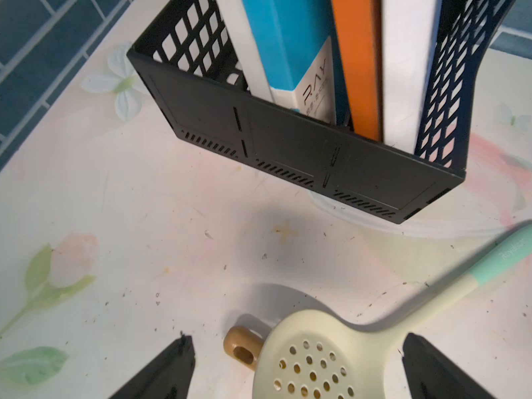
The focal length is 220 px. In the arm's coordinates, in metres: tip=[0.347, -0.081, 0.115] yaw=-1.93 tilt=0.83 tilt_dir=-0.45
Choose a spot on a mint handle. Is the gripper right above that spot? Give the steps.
Mint handle: pixel (529, 237)
Spot straight below the gripper: (286, 321)
Gap right in the image ~ 0.243 m
Gap up in the image ~ 0.069 m
Image right, in the arm's axes = (cos(yaw), sin(yaw)) = (cos(-1.93), sin(-1.93)) = (-0.352, -0.936)
Image up, in the arm's axes = (-sin(yaw), cos(yaw)) = (0.936, -0.352)
Move = gap right * image right + gap up * image up = 0.243 * (-0.352, -0.936) + 0.069 * (0.936, -0.352) = (-0.021, -0.252) m
Goal = tip + move = (0.347, -0.081) + (-0.021, -0.252) = (0.326, -0.333) m
Length of the move = sqrt((-0.021)**2 + (-0.252)**2) = 0.253 m
Lined up (within 0.02 m)? 0.253 >= 0.02, so no
